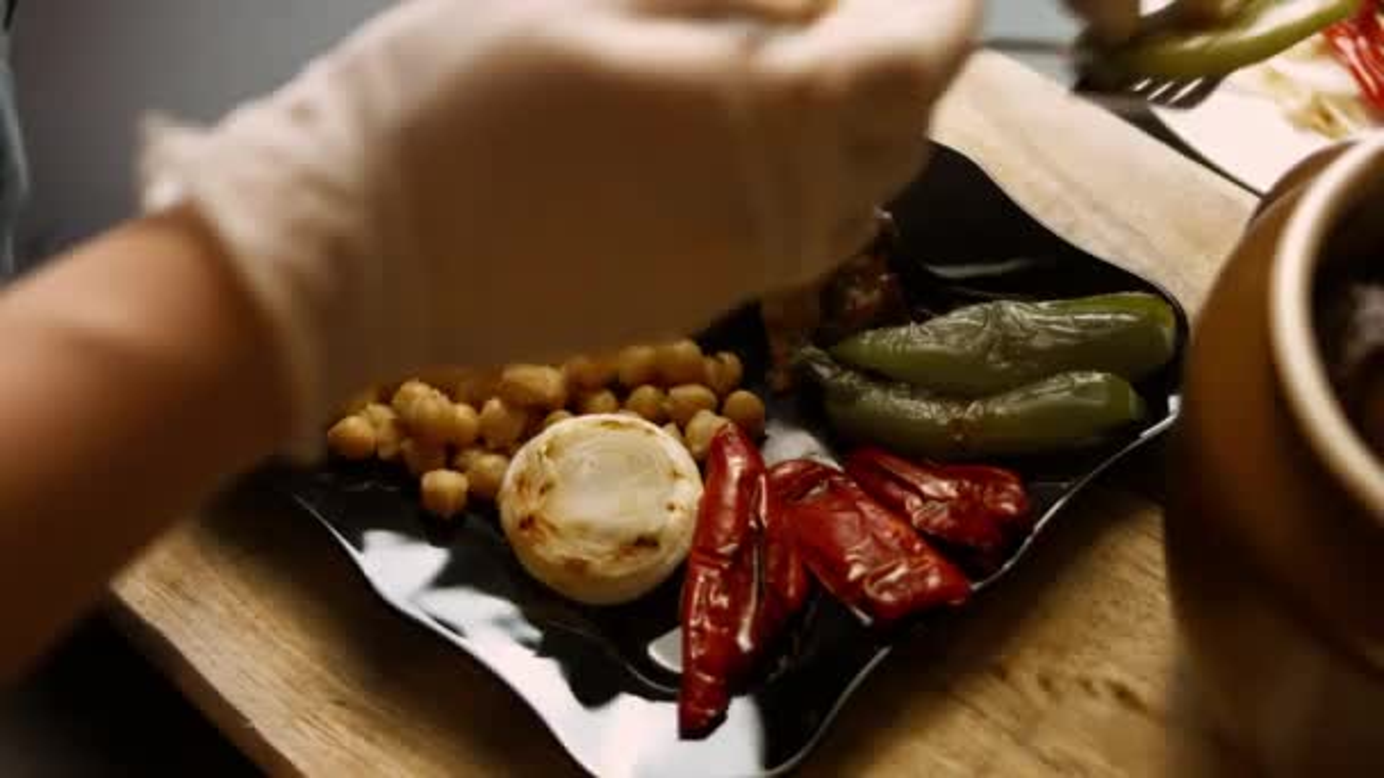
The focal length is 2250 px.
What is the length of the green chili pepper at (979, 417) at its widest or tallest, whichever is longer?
106 millimetres.
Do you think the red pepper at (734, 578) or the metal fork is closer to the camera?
The red pepper.
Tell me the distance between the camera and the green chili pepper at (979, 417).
758 millimetres.
